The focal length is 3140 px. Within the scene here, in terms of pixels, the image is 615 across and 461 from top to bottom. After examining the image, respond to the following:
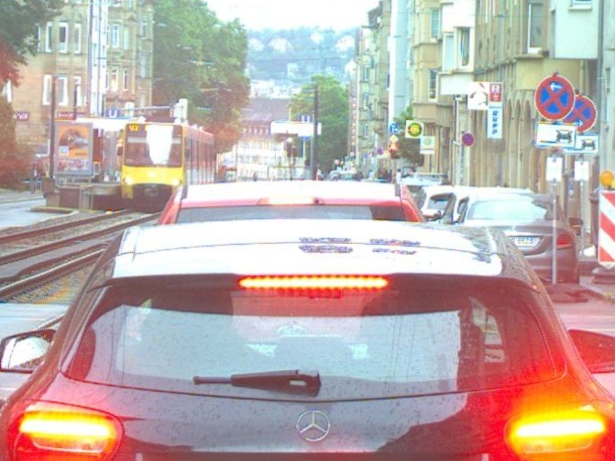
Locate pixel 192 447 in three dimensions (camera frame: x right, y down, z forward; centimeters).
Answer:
(-28, 52, 760)

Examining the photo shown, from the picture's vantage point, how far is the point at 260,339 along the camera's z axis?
7562 millimetres

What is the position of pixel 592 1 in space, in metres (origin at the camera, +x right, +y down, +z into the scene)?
(6.62, -5.29, 72.84)

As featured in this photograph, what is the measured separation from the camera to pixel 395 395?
7627 millimetres

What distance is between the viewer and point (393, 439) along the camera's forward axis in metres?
7.59

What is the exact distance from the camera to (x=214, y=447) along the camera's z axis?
7639mm

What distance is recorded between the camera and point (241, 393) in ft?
25.0

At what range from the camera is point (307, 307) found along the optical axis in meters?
7.63

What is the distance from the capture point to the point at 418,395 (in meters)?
7.63

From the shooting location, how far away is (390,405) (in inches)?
300

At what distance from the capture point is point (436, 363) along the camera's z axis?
7647 mm
